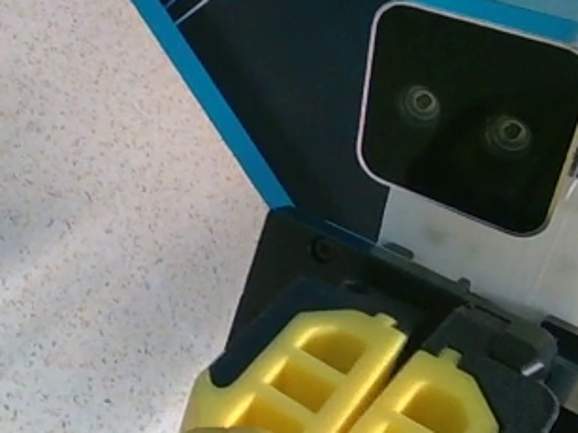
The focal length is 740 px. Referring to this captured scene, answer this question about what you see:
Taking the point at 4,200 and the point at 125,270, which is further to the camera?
the point at 125,270

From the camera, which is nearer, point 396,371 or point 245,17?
point 396,371

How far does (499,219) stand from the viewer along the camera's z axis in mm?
153

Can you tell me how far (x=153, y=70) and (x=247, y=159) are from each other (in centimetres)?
13.0

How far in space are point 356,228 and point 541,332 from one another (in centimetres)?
56.3

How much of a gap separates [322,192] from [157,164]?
22.0 cm

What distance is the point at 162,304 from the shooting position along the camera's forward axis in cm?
47.1

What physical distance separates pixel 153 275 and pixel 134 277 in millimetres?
19

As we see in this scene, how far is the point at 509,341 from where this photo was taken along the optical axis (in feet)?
0.480

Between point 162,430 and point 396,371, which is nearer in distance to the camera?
point 396,371

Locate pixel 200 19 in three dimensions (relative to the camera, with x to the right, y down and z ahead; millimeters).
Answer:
(-84, -186, 686)

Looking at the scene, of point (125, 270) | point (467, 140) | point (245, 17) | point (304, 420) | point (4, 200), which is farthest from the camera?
point (245, 17)

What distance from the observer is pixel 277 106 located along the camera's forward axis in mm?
695

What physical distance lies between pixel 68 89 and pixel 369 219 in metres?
0.328

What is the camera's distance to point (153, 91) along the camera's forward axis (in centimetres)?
58.4

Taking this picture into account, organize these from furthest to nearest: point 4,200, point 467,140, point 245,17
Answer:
point 245,17
point 4,200
point 467,140

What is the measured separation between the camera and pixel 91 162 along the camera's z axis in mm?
475

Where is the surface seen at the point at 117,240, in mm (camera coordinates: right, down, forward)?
(-110, 15, 462)

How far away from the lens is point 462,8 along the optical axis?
0.137 meters

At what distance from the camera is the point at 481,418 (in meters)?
0.131

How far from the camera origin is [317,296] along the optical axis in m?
0.154

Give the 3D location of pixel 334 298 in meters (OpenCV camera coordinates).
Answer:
(0.009, 0.017, 0.154)

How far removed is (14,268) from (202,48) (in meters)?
0.373
